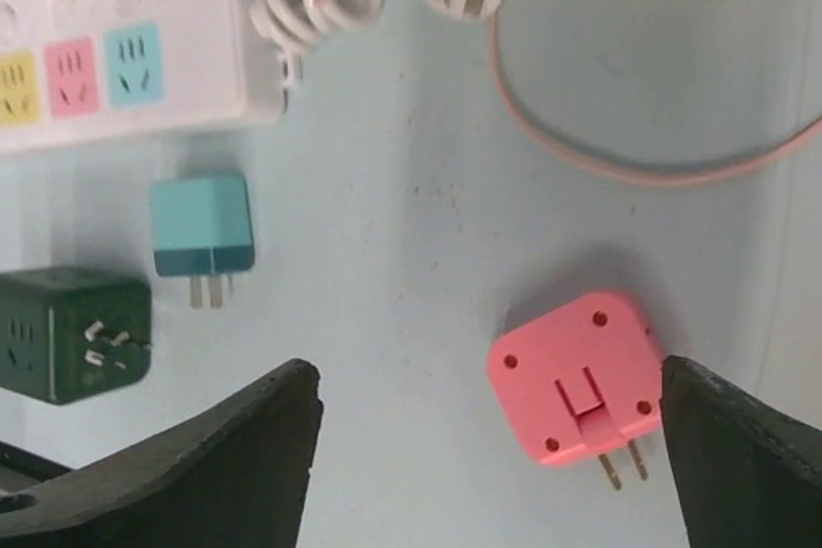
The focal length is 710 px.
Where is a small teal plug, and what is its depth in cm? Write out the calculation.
Pixel: (203, 229)
Edge pixels: (155, 247), (252, 239)
Apparent size = sqrt((252 - 155)^2 + (247 - 239)^2) = 97 px
True size: about 4.5 cm
Depth = focal length * true size / apparent size = 710 * 4.5 / 97 = 32.9 cm
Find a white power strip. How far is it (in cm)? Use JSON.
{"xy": [107, 53], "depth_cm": 31.8}
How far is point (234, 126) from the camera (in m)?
0.32
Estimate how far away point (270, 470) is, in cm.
11.6
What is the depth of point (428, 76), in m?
0.29
